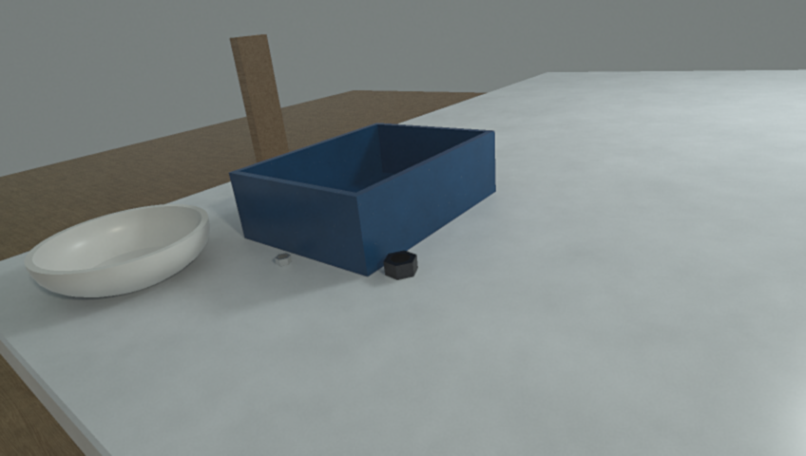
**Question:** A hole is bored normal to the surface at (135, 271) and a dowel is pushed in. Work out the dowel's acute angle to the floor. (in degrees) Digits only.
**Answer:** 10

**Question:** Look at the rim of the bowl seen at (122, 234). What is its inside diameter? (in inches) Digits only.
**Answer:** 4.2

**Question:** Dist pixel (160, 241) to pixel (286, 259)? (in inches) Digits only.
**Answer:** 4.8

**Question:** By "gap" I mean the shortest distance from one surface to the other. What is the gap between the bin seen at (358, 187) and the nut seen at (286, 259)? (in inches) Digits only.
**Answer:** 0.3

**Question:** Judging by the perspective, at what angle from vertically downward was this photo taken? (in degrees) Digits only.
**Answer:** 67

